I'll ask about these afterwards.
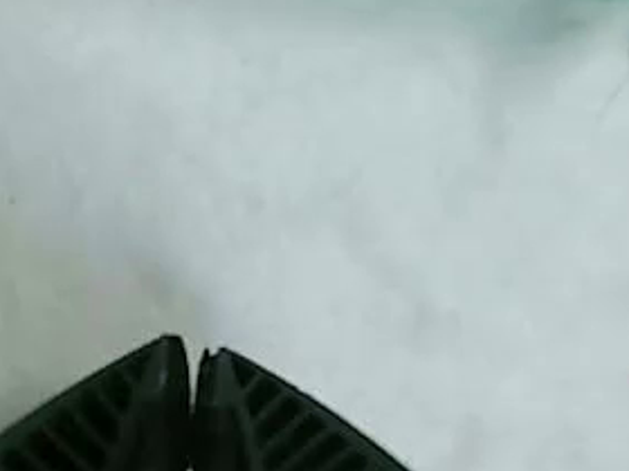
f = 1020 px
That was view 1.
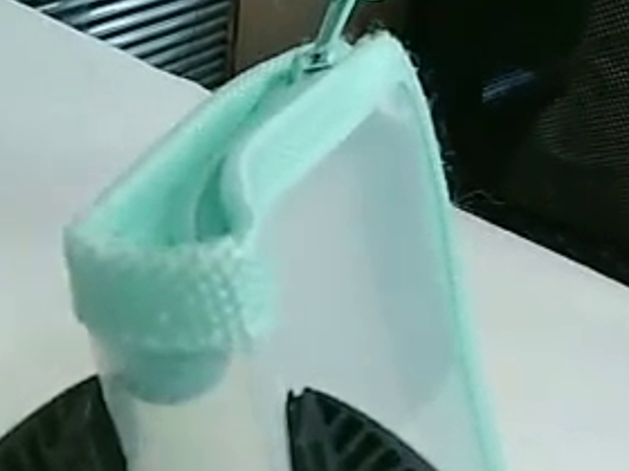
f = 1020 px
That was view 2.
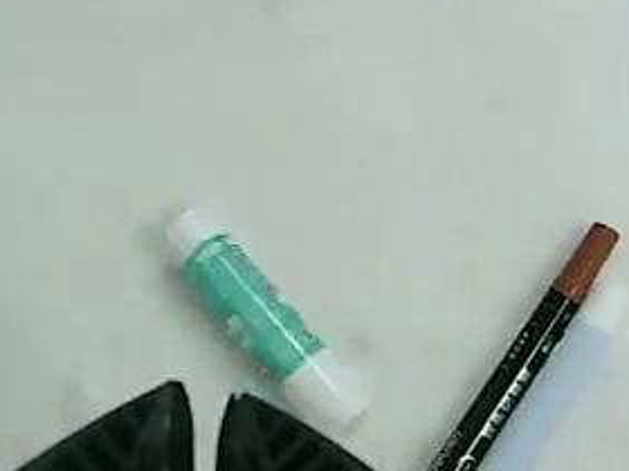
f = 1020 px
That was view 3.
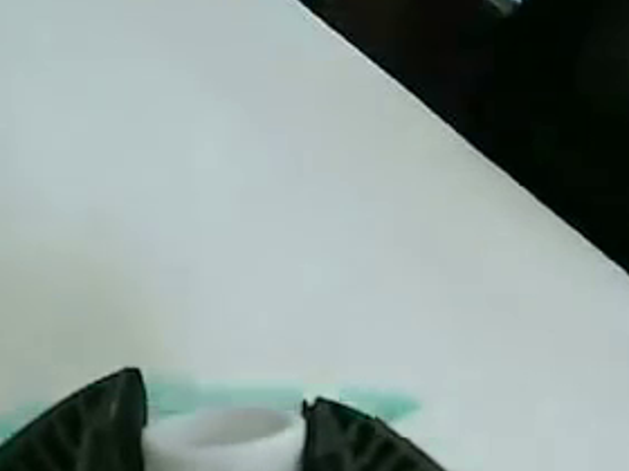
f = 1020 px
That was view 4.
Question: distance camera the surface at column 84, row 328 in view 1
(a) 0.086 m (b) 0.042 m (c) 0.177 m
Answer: c

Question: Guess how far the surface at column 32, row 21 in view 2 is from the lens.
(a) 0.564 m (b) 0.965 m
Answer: a

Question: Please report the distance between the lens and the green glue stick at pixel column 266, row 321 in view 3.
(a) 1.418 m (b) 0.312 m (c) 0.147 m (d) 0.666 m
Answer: b

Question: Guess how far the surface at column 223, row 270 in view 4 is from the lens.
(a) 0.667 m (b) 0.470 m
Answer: b

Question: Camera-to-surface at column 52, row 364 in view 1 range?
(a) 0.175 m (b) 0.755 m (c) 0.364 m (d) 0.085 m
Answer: a

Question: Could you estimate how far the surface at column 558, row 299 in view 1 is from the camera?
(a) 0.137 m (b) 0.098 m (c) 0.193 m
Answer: c

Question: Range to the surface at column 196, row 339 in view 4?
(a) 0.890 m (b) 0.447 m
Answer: b

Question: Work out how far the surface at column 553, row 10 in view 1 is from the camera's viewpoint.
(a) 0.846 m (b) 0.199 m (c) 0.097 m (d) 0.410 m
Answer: b

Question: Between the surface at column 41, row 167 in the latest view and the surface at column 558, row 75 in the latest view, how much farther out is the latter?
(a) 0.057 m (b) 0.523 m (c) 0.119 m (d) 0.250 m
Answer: d

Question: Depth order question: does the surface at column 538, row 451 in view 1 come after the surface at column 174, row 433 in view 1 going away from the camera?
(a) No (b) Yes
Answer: b

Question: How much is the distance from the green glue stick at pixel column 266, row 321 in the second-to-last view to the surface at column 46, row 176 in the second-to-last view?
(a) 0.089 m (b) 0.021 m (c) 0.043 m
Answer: a

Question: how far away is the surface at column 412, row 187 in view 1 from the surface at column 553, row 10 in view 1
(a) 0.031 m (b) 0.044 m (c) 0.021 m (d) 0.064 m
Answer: b

